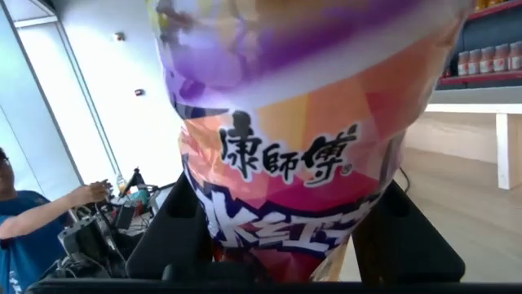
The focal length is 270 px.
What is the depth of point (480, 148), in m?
0.629
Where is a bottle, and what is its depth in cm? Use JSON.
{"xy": [502, 48], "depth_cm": 161.7}
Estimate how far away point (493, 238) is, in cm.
40.8
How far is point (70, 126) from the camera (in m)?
2.981
